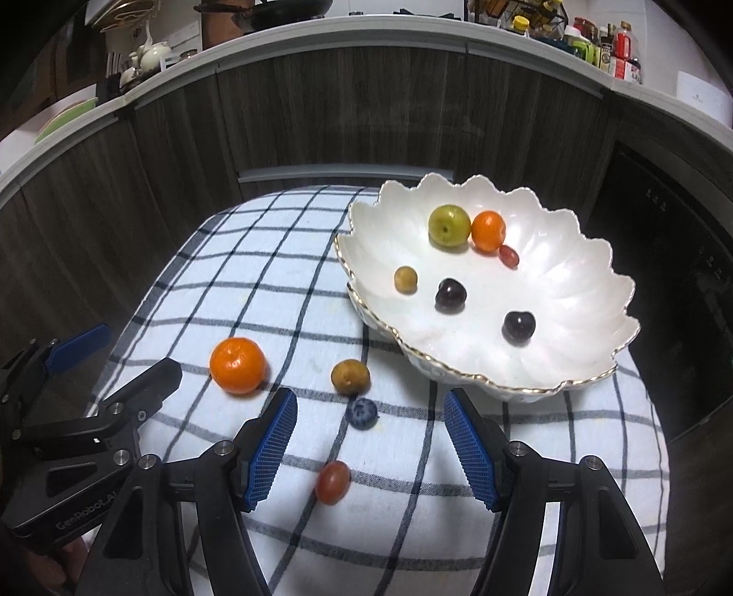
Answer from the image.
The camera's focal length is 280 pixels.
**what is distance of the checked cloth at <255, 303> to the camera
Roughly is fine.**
26 centimetres

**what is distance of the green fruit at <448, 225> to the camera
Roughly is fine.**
28 centimetres

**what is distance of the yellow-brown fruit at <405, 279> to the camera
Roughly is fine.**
25 centimetres

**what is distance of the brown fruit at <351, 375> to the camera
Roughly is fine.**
19 centimetres

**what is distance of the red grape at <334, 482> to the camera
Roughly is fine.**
15 centimetres

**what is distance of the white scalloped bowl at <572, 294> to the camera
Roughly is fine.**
24 centimetres

